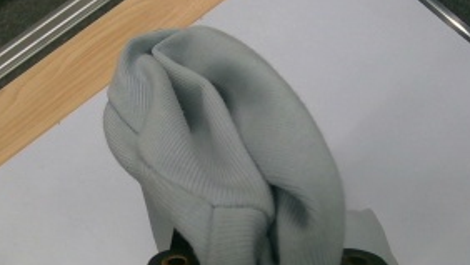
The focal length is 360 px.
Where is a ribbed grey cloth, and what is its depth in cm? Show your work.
Position in the image: (215, 137)
Edge pixels: (178, 230), (333, 163)
Apparent span = √((333 - 178)² + (230 - 163)²) = 169 px
True span ≈ 3.5 cm
Depth = focal length · true span / apparent span = 360 · 3.5 / 169 = 7.5 cm
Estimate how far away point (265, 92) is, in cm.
7.8
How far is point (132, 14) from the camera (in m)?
0.44
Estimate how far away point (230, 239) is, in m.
0.07
